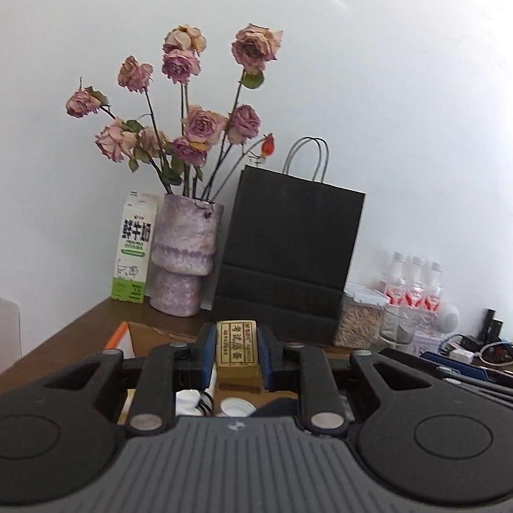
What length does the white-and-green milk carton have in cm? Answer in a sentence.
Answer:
At full length, the white-and-green milk carton measures close to 23.7 cm.
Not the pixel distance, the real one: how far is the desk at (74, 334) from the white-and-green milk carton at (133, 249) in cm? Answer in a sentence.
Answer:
As the crow flies, the desk to the white-and-green milk carton is 23.9 cm.
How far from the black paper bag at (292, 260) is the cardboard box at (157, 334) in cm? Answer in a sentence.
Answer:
As the crow flies, the cardboard box to the black paper bag is 32.5 cm.
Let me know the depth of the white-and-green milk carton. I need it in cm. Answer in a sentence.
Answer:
The white-and-green milk carton lies at roughly 62.9 cm from the camera.
